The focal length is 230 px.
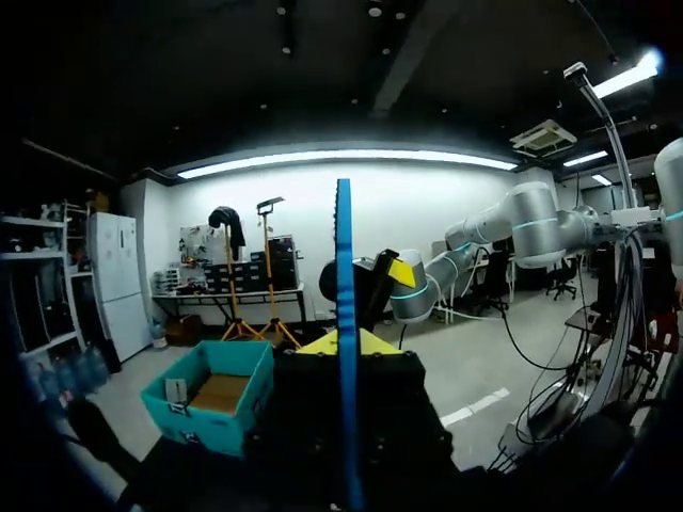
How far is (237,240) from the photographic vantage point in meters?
2.418

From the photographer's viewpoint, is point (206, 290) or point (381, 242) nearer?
point (206, 290)

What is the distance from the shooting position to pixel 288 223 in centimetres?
305.3

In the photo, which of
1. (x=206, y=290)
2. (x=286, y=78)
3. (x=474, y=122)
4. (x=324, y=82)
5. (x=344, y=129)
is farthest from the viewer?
(x=474, y=122)

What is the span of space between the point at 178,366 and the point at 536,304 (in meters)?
4.077

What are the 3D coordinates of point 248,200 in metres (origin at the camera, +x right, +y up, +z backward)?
(-1.435, 0.745, -3.007)

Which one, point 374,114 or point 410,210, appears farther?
point 410,210

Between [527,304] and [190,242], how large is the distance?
5.361m

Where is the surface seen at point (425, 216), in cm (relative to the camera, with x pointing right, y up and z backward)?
(123.2, 54.8, -334.9)

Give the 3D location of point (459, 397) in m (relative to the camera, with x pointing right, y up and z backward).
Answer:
(0.855, -1.110, -1.280)

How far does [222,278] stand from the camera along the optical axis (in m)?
2.573

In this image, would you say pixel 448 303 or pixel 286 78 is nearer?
pixel 286 78

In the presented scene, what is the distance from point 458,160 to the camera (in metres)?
3.224

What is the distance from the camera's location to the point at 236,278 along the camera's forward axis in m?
2.634

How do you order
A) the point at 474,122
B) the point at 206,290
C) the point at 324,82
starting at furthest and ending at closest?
the point at 474,122 > the point at 206,290 > the point at 324,82

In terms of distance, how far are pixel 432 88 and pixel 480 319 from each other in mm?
3399

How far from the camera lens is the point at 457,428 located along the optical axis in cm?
95.9

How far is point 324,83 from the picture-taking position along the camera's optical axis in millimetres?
2371

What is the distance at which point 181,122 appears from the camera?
2.278 m

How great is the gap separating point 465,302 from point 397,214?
1.842 meters

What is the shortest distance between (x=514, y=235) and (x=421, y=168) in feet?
10.965

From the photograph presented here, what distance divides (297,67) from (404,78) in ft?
4.293

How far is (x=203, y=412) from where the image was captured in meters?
0.292
